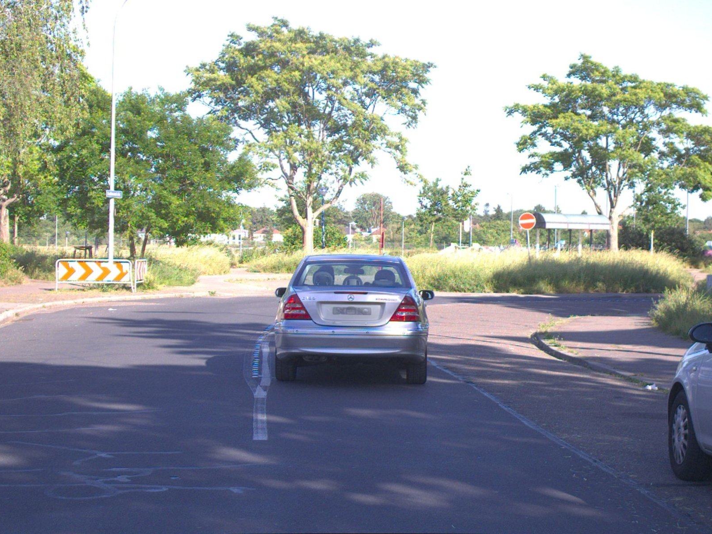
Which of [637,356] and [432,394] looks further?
[637,356]

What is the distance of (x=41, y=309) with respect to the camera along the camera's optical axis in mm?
34601

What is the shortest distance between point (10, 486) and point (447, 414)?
5361 millimetres

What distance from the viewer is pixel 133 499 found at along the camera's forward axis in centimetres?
907

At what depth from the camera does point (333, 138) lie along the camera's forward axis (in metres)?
74.9

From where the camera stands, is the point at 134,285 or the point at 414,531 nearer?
the point at 414,531

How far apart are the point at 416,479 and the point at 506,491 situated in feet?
2.39

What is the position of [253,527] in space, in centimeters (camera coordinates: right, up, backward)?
(-55, -140, -824)

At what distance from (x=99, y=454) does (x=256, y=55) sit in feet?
203

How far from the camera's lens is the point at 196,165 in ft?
172

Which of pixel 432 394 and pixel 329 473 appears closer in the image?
pixel 329 473

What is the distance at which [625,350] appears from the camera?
2262cm

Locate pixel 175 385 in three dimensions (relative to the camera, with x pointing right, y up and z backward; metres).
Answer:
(-1.95, -1.27, -16.40)

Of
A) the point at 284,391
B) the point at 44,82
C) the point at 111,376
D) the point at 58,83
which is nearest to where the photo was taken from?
the point at 284,391

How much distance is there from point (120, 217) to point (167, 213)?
357 centimetres

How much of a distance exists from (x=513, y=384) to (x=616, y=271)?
37.2 metres

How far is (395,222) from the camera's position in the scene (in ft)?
239

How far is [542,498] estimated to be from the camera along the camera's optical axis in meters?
9.39

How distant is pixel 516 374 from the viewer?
18.7 m

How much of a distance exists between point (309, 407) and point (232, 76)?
58.5m

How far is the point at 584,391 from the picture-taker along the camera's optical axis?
54.9ft

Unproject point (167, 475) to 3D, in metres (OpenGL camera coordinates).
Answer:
(-1.25, -1.37, -10.09)

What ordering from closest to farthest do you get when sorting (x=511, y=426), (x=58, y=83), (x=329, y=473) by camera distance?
(x=329, y=473) < (x=511, y=426) < (x=58, y=83)
